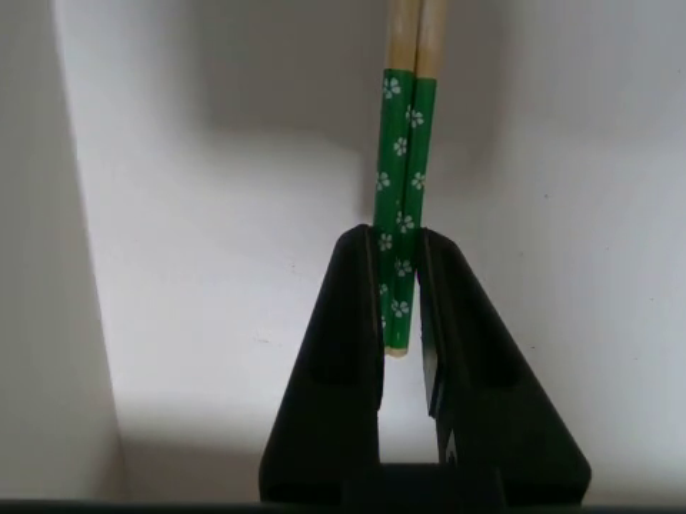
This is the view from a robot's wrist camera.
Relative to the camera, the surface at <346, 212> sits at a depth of 17.8 cm.
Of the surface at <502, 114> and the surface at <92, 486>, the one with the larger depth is the surface at <92, 486>.
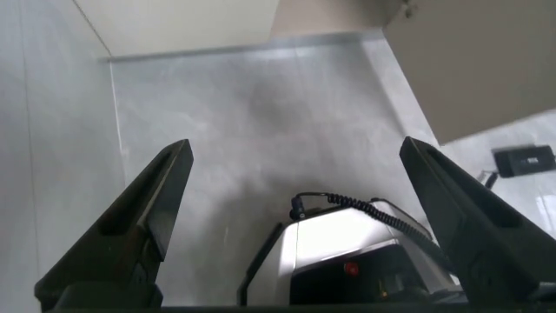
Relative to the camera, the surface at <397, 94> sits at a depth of 94.6 cm.
